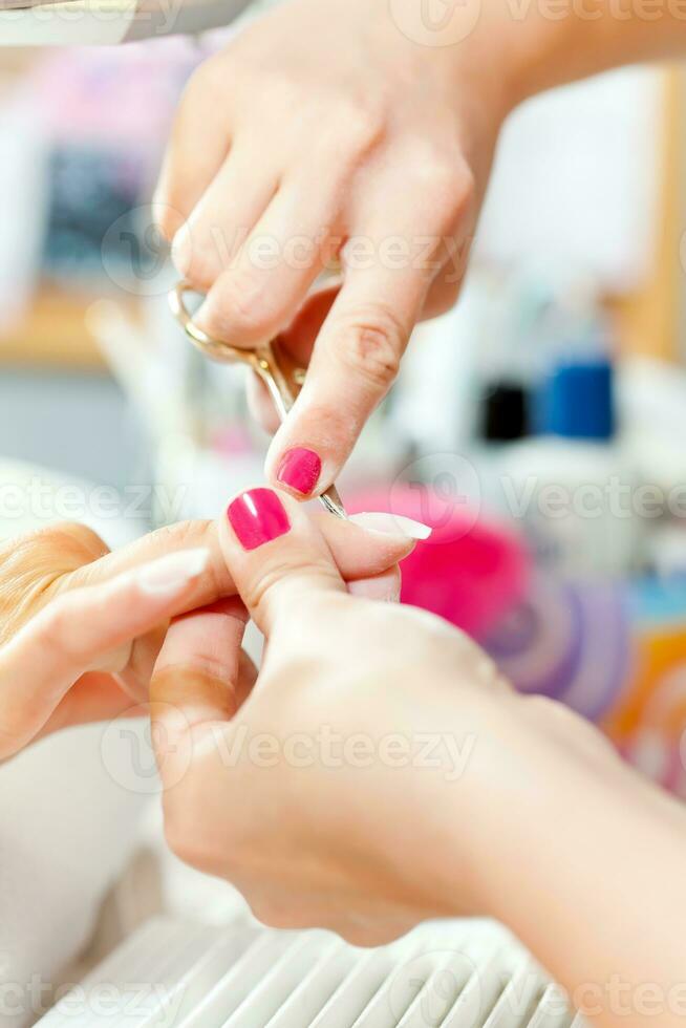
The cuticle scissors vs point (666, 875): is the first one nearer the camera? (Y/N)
N.

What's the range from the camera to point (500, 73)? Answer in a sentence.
The depth is 51.9 centimeters.

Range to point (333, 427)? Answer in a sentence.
It's 46.6 centimeters away.

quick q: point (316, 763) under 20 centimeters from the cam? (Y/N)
N.

